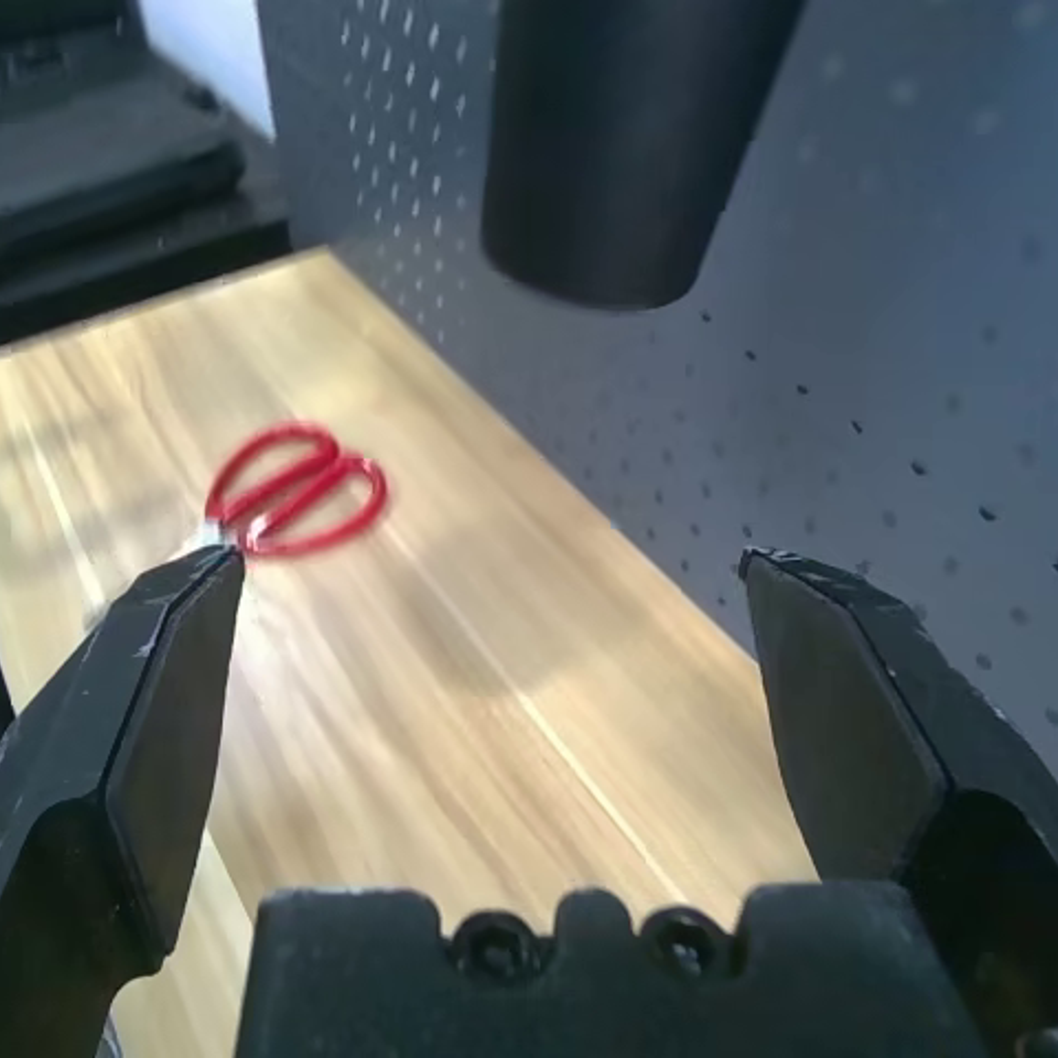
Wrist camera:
1. Does the red-handled scissors fit in 200 millimeters of space side to side? True or false?
true
2. What's the distance from my viewpoint to the red-handled scissors (mm)? Reply in plain English.
By my estimate, the red-handled scissors are 451 millimeters from the camera.
